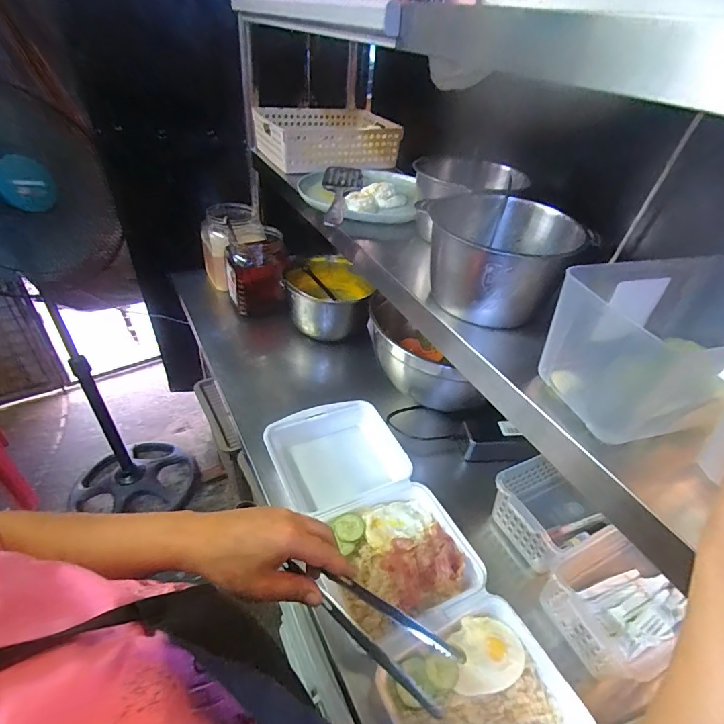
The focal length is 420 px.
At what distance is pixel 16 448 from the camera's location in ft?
5.020

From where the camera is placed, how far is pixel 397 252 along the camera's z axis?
69.7 cm

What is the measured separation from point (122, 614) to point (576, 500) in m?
0.644

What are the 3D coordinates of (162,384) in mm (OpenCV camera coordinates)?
(-876, 99, 1861)

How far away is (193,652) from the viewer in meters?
0.235

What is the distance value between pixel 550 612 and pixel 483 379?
0.998 feet

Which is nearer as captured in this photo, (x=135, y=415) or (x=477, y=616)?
(x=477, y=616)

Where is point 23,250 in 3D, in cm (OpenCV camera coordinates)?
(-102.6, -33.7, 128.1)

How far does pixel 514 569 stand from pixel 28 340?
5.926 feet

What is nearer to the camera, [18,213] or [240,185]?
[18,213]

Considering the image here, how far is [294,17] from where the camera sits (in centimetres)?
61.9

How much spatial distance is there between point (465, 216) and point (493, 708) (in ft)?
1.822

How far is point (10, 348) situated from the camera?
1.576 m

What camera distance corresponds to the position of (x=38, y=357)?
1.644 m

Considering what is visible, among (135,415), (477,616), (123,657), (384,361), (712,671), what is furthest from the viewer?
(135,415)

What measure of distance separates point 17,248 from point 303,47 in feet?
3.386

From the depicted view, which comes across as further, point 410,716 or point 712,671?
point 410,716

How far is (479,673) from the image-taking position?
0.448m

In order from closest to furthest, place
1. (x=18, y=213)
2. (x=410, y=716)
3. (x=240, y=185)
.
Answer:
(x=410, y=716) < (x=18, y=213) < (x=240, y=185)

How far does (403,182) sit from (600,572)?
2.330 ft

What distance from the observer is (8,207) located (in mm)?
1194

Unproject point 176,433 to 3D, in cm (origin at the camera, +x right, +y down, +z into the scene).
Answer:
(-72.6, 28.1, 166.0)

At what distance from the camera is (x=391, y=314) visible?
2.746ft
